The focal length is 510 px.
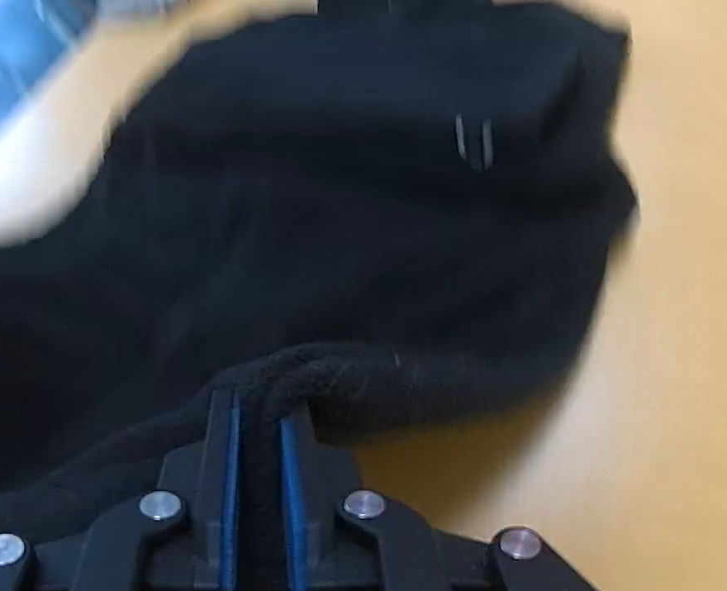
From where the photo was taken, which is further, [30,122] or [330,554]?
[30,122]

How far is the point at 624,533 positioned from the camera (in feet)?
0.739

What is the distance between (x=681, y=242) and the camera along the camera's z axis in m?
0.296

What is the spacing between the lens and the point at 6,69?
1.374 metres

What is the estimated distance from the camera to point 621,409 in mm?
259

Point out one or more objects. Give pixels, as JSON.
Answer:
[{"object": "yellow table", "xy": [726, 247]}]

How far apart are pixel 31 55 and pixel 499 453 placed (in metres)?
2.010

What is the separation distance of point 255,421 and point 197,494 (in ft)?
0.104

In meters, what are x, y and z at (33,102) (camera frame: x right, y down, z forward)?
(-0.614, -0.373, 0.762)

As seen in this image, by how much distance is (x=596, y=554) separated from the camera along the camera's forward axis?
22.4 cm

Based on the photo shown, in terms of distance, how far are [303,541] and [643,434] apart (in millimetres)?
247

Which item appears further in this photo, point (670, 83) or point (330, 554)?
point (670, 83)

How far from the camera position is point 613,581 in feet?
0.700

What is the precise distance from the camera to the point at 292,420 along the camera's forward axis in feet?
0.359

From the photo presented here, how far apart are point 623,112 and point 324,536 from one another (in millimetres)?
413

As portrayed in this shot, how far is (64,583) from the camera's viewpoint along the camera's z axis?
5.8cm

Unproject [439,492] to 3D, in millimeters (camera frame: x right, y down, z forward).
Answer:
(46, 107, 263)

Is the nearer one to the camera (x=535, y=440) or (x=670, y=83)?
(x=535, y=440)
